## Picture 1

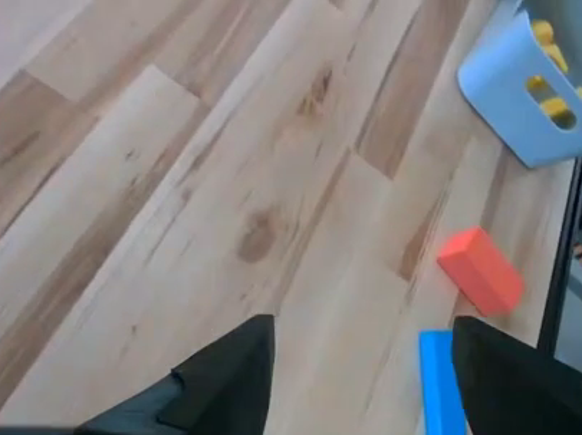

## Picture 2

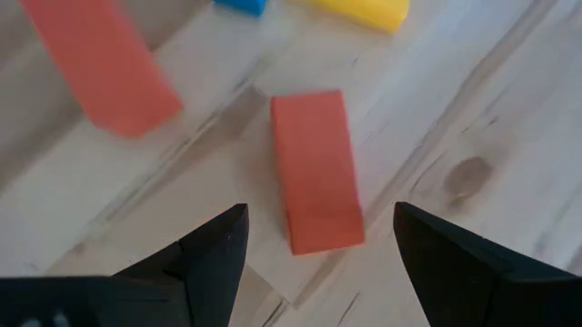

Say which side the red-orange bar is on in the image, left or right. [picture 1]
right
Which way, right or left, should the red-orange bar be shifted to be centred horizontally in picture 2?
right
